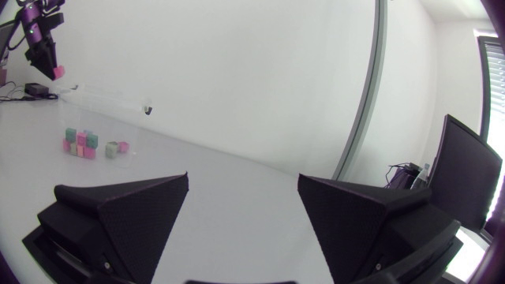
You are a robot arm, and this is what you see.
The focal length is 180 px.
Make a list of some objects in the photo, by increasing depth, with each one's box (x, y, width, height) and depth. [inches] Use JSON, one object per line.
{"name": "teal cube", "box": [86, 133, 12, 16], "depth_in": 13.0}
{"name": "teal cube", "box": [106, 142, 13, 17], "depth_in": 14.3}

